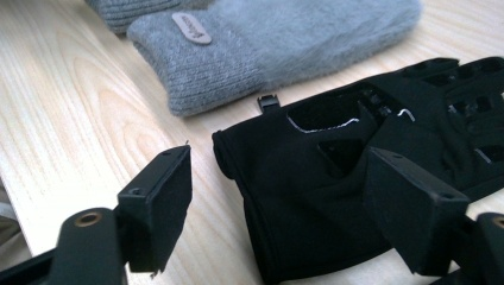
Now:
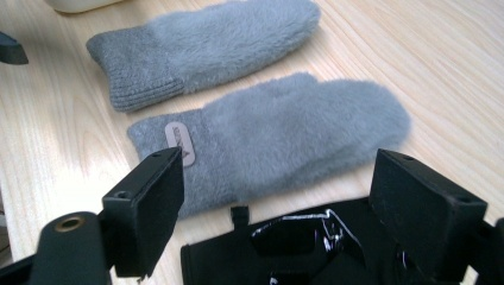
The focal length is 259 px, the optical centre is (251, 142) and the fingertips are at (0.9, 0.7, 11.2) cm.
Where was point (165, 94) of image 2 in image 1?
[161, 3]
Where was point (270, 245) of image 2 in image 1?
[310, 120]
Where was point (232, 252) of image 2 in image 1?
[269, 130]
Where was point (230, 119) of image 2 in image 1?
[240, 8]
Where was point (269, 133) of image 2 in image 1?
[285, 13]
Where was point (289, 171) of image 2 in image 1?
[315, 43]
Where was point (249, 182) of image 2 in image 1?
[275, 56]
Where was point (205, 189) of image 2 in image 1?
[229, 65]
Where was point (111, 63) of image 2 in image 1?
out of view
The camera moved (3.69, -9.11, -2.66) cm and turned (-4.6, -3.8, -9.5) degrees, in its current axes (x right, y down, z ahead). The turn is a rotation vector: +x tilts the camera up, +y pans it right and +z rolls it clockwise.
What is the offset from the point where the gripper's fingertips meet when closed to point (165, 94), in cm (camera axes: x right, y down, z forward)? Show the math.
Match in image 1: (161, 3)
Lens distortion: small
With the camera's turn undone = (161, 3) rotated by (4.6, 3.8, 9.5) degrees = (202, -34)
Parallax in y = -34 - 94 = -128 px
Pixels from centre = -34 - 142 = -176 px
Depth = (focal length * move down - pixels from centre * move ahead) / parallax = (259 * (-9.11) - (-176) * (-2.66)) / (-128) = (-2359.49 - 468.16) / (-128) = -2827.65 / (-128) = 22.1 cm
Right of the camera = (x - centre x) * depth / focal length = (165 - 251) * 22.1 / 259 = -7.3 cm
Down from the camera = (y - centre y) * depth / focal length = (94 - 142) * 22.1 / 259 = -4.1 cm
Offset = (right, down, depth) - fingertips = (-7.3, -4.1, 22.1) - (0.9, 0.7, 11.2) = (-8.2, -4.8, 10.9) cm
Would closing now pinch that exact spot? no
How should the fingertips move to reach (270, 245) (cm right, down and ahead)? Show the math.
Match in image 1: (310, 120)
Lens distortion: small
With the camera's turn undone = (310, 120) rotated by (4.6, 3.8, 9.5) degrees = (334, 110)
Parallax in y = 110 - 245 = -135 px
Pixels from centre = 110 - 142 = -32 px
Depth = (focal length * move down - pixels from centre * move ahead) / parallax = (259 * (-9.11) - (-32) * (-2.66)) / (-135) = (-2359.49 - 85.12) / (-135) = -2444.61 / (-135) = 18.1 cm
Right of the camera = (x - centre x) * depth / focal length = (270 - 251) * 18.1 / 259 = 1.3 cm
Down from the camera = (y - centre y) * depth / focal length = (245 - 142) * 18.1 / 259 = 7.2 cm
Offset = (right, down, depth) - fingertips = (1.3, 7.2, 18.1) - (0.9, 0.7, 11.2) = (0.4, 6.5, 6.9) cm
Would closing now pinch that exact spot? no
